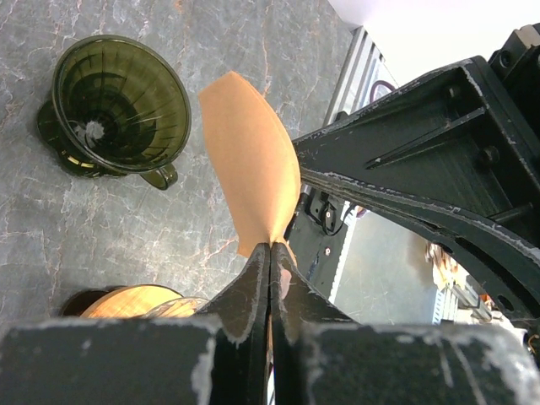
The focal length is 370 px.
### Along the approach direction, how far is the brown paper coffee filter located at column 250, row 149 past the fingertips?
About 3.0cm.

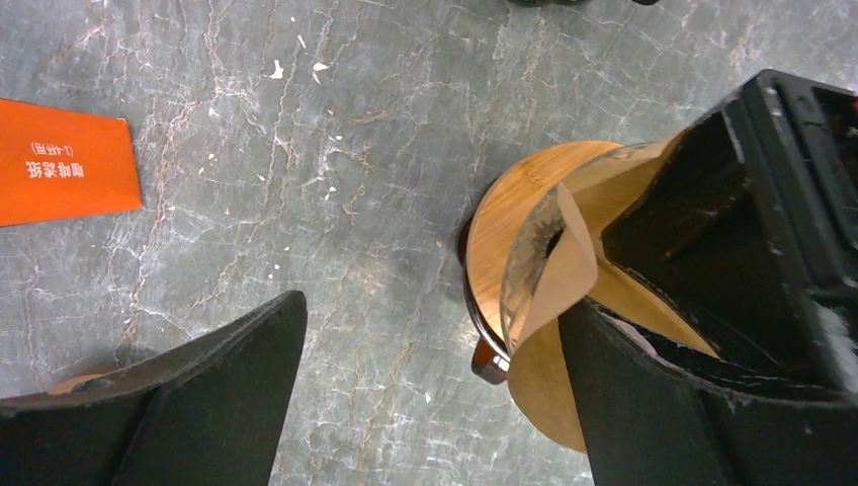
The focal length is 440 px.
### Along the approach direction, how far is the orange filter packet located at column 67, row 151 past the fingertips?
About 8.3cm.

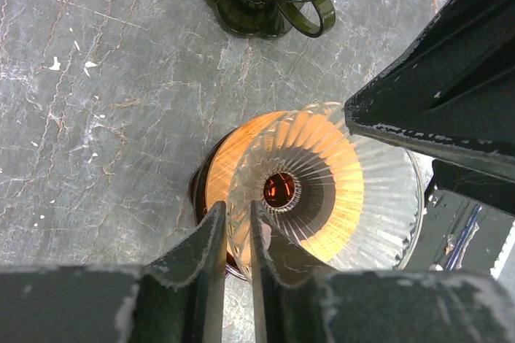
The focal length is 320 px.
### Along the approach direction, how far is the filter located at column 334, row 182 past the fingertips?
About 3.4cm.

